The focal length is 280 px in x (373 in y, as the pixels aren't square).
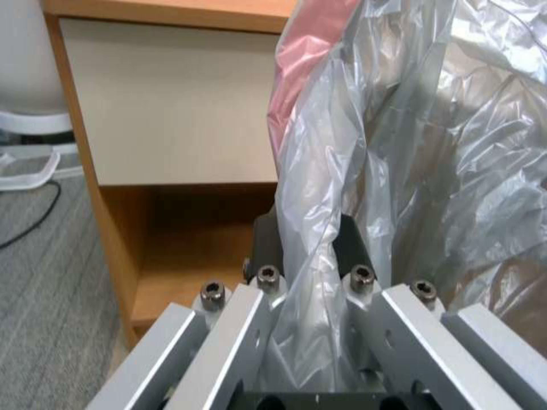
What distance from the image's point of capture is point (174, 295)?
508mm

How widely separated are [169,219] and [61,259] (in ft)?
0.811

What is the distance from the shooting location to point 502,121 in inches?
5.77

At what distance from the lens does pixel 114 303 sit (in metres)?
0.565

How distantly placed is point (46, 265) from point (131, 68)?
51.3 cm

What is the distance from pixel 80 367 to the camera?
475 mm

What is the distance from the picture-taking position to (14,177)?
2.536ft

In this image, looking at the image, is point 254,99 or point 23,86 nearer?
point 254,99

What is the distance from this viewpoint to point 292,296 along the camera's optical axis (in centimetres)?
9.8

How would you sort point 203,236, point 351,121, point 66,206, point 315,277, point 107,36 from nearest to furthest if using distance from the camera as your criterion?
1. point 315,277
2. point 351,121
3. point 107,36
4. point 203,236
5. point 66,206

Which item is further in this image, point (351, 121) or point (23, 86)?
point (23, 86)

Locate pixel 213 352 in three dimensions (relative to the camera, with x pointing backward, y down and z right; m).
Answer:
(-0.071, 0.029, -0.015)

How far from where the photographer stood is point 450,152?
15.2cm

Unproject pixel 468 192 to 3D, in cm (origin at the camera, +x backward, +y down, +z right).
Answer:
(-15.0, -0.5, 10.6)

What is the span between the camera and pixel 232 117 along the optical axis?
339mm

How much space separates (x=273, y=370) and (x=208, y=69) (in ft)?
0.897

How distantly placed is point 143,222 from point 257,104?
0.344 meters

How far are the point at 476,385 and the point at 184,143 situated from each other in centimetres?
33.4

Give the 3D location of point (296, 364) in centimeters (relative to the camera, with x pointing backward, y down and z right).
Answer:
(-9.4, 4.0, 0.8)

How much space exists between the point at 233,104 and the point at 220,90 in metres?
0.019

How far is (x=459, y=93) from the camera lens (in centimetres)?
14.7

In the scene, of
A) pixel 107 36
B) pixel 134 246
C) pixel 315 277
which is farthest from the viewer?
pixel 134 246

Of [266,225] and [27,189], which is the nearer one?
[266,225]
